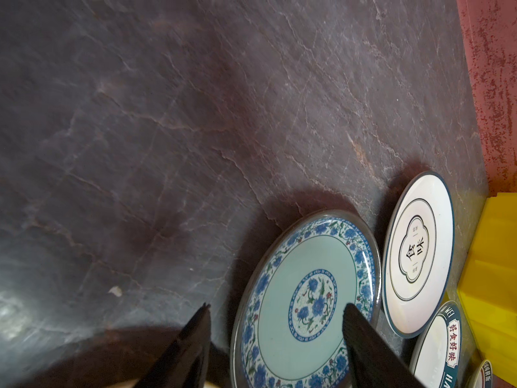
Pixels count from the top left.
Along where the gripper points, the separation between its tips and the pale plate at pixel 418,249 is 16 cm.
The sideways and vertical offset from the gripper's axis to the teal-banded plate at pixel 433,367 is 24 cm right and 29 cm down.
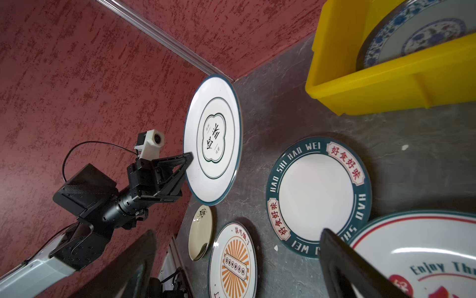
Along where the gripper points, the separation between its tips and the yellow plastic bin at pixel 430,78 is 11 cm.
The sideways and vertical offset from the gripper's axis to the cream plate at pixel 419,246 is 18 cm right and 7 cm down.
